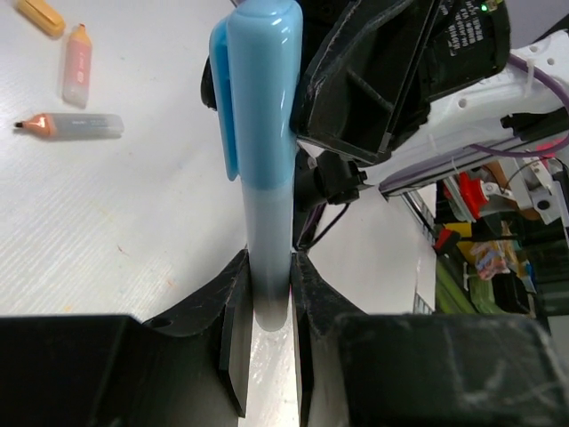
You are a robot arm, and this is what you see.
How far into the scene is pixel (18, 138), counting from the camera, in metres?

0.322 m

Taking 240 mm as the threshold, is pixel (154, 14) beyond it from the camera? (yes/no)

Yes

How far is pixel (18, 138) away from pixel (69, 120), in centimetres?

5.1 cm

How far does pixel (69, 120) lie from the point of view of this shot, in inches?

14.0 in

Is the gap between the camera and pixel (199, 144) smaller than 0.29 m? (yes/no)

No

